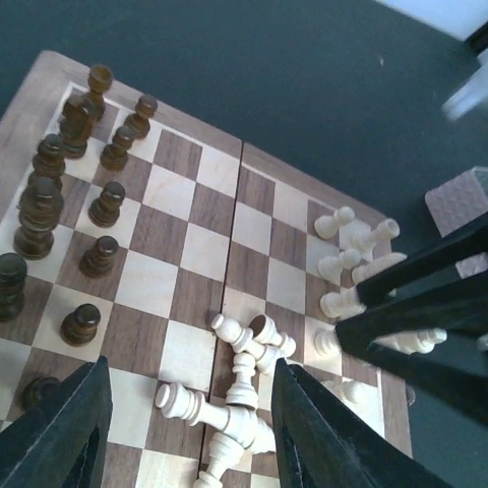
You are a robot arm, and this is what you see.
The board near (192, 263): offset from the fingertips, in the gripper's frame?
Left: 0.1cm, then down: 3.5cm, then forward: 12.7cm

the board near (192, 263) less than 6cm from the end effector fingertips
No

